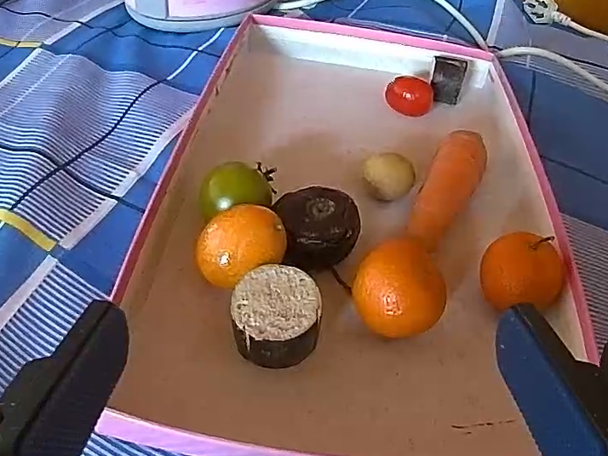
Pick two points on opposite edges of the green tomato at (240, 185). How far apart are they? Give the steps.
True span ≈ 3.3 cm
Edge pixels: (199, 195), (270, 179)
Apparent span = √((270 − 199)² + (195 − 179)²) = 73 px
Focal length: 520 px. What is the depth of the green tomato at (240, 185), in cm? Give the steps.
Distance from the camera = focal length × true span / apparent span = 520 × 3.3 / 73 = 23.5 cm
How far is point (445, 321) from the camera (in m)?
0.220
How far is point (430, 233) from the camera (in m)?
0.241
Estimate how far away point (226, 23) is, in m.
0.414
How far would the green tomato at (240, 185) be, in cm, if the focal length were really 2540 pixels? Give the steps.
Distance from the camera = focal length × true span / apparent span = 2540 × 3.3 / 73 = 114.8 cm
